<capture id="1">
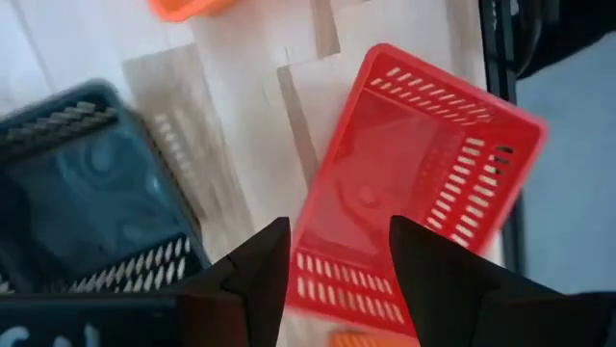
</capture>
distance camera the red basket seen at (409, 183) approx. 21.3cm
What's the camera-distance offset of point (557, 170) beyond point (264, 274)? approx. 14.6cm
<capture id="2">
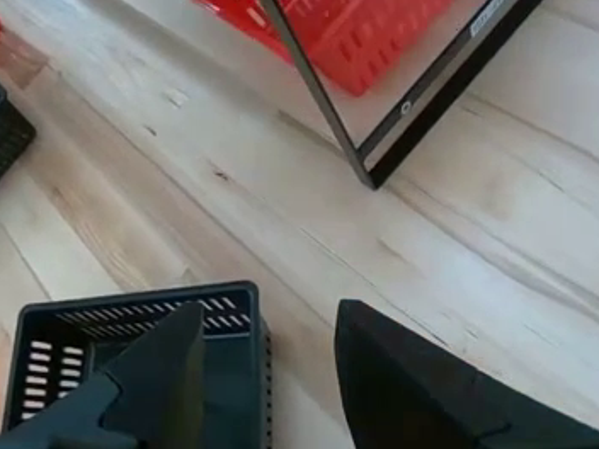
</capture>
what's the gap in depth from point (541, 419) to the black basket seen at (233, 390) approx. 24.6cm
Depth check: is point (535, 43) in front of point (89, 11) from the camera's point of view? yep
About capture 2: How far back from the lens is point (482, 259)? approx. 29.7cm
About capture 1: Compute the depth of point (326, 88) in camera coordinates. approx. 20.2cm
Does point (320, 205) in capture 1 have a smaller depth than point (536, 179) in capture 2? yep
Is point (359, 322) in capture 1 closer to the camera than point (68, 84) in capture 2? yep
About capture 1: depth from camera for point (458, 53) approx. 20.4cm
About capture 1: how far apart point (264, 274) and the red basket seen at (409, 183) approx. 16.4cm
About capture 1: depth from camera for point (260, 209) approx. 21.8cm
